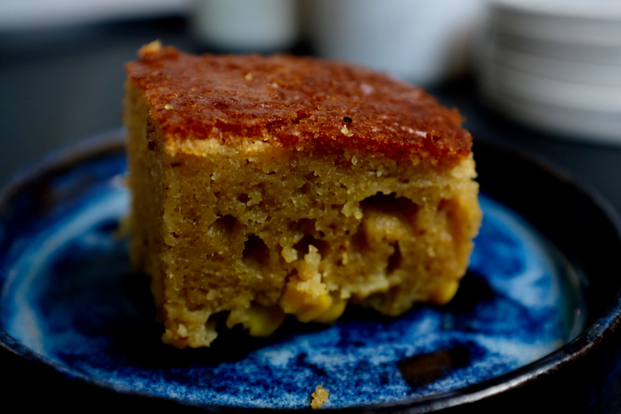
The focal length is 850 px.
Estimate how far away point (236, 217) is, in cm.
16.0
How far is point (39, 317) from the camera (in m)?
0.171
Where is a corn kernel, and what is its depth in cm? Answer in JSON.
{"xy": [263, 319], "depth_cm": 17.1}
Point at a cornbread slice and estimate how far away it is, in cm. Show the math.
Position in the image: (290, 191)
Opposite edges: (131, 169), (479, 216)
Apparent span = sqrt((479 - 131)^2 + (216 - 169)^2) = 351 px
Physical span ≈ 6.9 cm
Depth = focal length * physical span / apparent span = 850 * 6.9 / 351 = 16.7 cm
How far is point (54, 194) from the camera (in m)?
0.208
